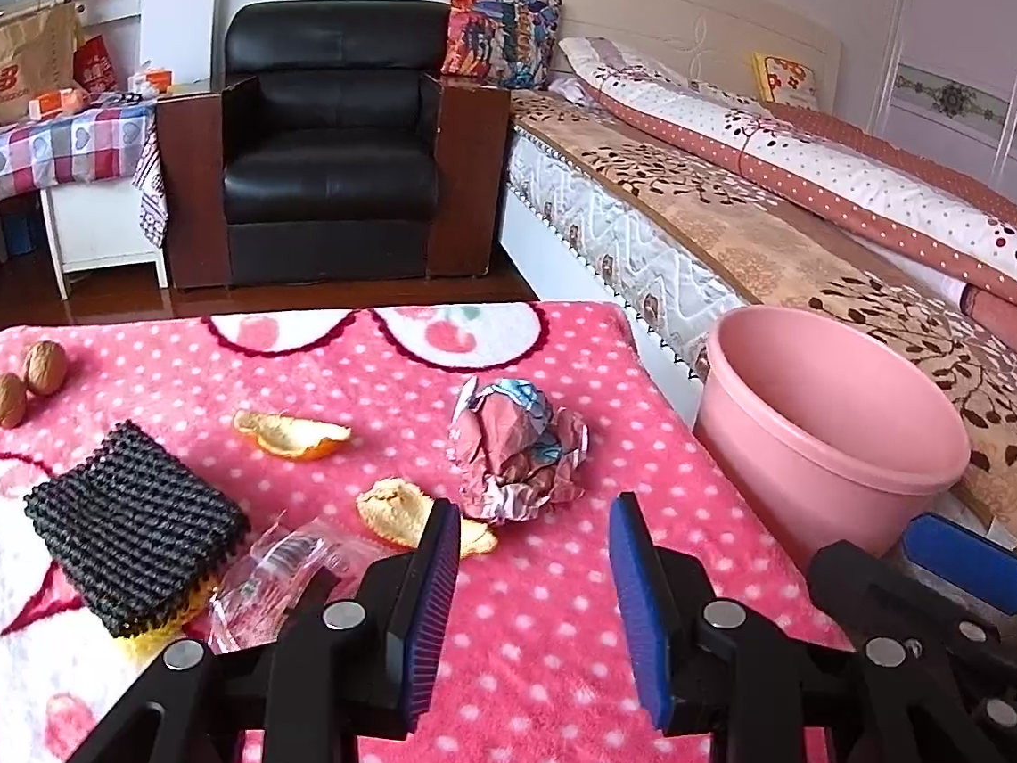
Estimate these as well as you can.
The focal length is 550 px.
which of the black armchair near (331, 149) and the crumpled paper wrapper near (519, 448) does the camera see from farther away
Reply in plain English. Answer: Of the black armchair near (331, 149) and the crumpled paper wrapper near (519, 448), the camera is farther from the black armchair.
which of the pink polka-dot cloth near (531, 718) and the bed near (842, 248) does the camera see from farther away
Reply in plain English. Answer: Of the pink polka-dot cloth near (531, 718) and the bed near (842, 248), the camera is farther from the bed.
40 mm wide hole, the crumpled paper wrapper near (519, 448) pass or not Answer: Nope
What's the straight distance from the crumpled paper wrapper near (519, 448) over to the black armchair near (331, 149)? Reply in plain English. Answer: The actual distance between the crumpled paper wrapper near (519, 448) and the black armchair near (331, 149) is close to 1.29 m.
